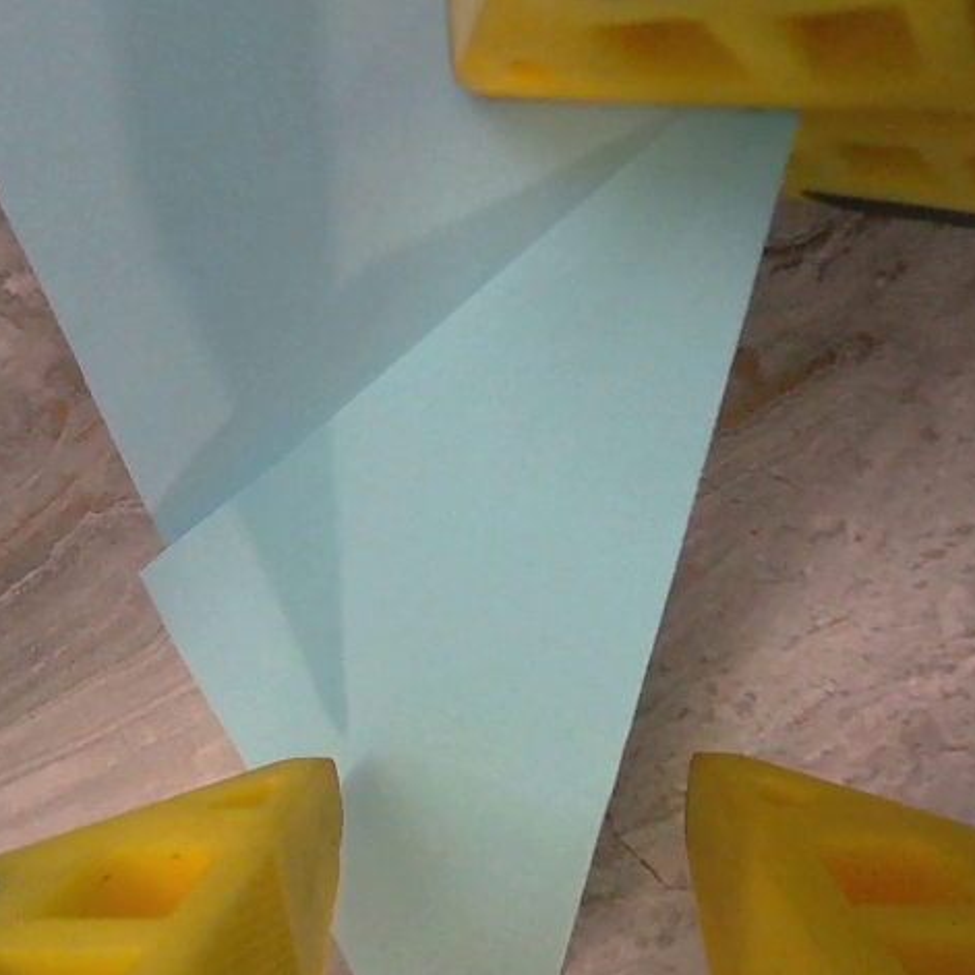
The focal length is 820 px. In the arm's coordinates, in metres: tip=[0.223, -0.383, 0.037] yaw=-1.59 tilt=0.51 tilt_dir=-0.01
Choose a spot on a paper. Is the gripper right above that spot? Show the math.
Paper: at (427, 603)
Going straight down, the gripper lands at: (511, 766)
Error right in the image ≈ -0.011 m
Error up in the image ≈ 0.022 m
Image right, in the arm's axes = (cos(yaw), sin(yaw)) = (cos(-1.59), sin(-1.59)) = (-0.019, -1.000)
Image up, in the arm's axes = (-sin(yaw), cos(yaw)) = (1.000, -0.019)
Move = error right × image right + error up × image up = -0.011 × (-0.019, -1.000) + 0.022 × (1.000, -0.019) = (0.022, 0.011) m
New position = tip + move = (0.223, -0.383) + (0.022, 0.011) = (0.245, -0.372) m
Distance to move = √(0.022² + 0.011²) = 0.025 m
Lined up (within 0.02 m)? 0.025 ≥ 0.02, so no
